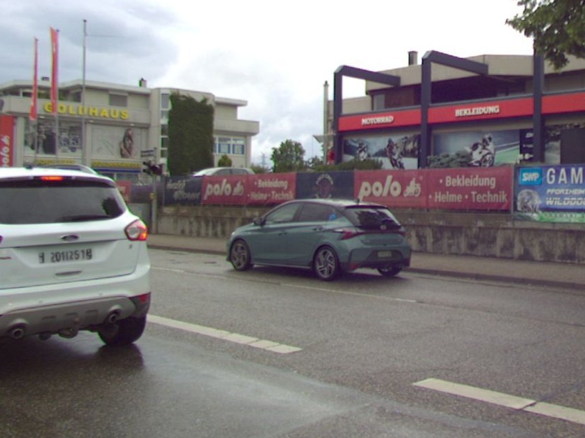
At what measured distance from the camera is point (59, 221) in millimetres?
5913

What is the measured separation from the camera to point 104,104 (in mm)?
74151

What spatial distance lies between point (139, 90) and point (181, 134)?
258 inches

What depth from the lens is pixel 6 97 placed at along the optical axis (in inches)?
3023

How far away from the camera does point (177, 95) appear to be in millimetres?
75456

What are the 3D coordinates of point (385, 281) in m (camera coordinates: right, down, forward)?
(1.63, 1.08, 12.09)

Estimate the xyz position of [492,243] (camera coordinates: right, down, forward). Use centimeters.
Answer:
(441, 57, 1488)

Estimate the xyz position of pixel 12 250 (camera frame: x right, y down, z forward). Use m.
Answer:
(-2.06, 0.22, 5.73)

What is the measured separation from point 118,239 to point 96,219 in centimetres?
25

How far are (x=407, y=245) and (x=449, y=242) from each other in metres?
4.44

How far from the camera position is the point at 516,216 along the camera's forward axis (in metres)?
14.5

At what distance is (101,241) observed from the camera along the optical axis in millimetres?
6127

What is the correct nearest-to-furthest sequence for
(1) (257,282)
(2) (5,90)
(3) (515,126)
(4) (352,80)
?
(1) (257,282) → (3) (515,126) → (4) (352,80) → (2) (5,90)

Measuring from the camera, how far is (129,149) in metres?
75.8

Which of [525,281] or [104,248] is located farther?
[525,281]

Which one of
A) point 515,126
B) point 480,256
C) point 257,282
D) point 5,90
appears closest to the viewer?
point 257,282

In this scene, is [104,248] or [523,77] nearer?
[104,248]

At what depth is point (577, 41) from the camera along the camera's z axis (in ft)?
58.4

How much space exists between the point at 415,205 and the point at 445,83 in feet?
94.8

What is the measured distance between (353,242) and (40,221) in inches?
254

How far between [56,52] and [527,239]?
27.8 meters

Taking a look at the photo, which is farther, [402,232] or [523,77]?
[523,77]

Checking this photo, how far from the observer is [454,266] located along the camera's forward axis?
45.5ft
